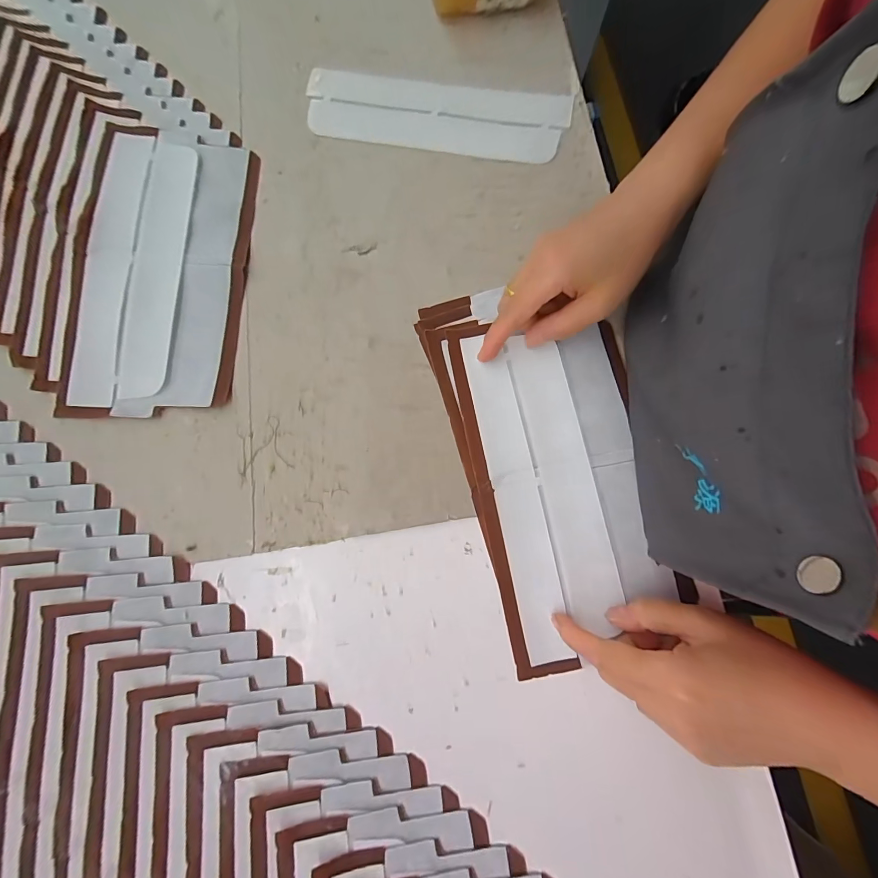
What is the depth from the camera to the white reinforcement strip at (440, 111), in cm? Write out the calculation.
Edges: (306, 96), (570, 125)
Physical span across the line of sight ≈ 23.0 cm
Span in pixels = √((570 − 306)² + (125 − 96)²) = 266 px
Focal length ≈ 390 px
Distance = focal length × physical span / span in pixels = 390 × 23.0 / 266 = 33.7 cm
